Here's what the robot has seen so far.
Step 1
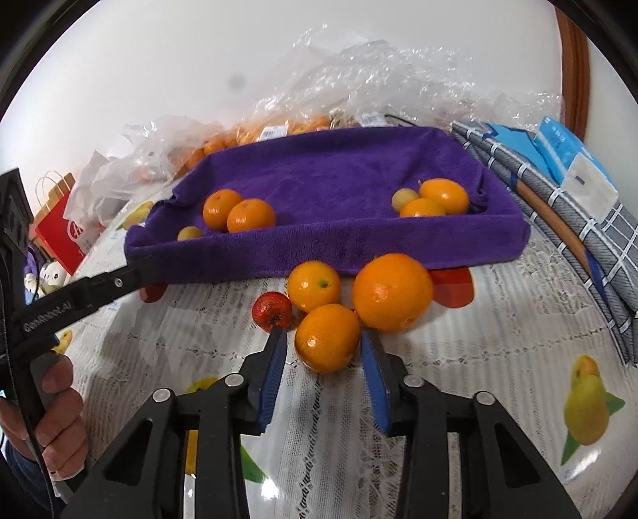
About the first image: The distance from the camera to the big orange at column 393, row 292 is 11.4 centimeters.
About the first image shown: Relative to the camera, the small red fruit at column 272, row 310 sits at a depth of 13.6 centimeters.
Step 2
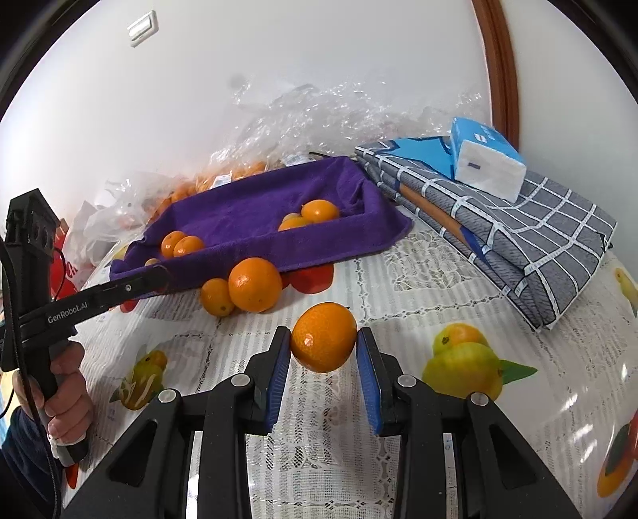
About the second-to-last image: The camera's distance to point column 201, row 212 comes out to 25.3 centimeters.
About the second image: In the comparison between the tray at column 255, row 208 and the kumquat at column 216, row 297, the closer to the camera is the kumquat.
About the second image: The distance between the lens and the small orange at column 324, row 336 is 10.6 centimeters.
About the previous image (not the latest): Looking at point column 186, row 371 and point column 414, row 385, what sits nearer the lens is point column 414, row 385.
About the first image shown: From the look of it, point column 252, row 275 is 17.2 centimeters from the camera.
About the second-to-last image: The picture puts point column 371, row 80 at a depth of 31.7 centimeters.
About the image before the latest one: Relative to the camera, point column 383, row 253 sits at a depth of 15.1 centimeters.
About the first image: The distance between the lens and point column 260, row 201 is 19.0 centimeters.
